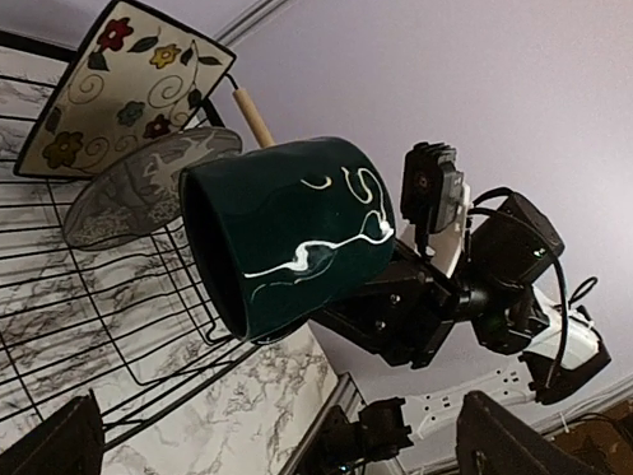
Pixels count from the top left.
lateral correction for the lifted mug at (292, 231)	0.6cm right
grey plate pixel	(145, 186)
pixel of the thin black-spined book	no thin black-spined book in this image
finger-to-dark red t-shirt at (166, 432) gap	not in this picture
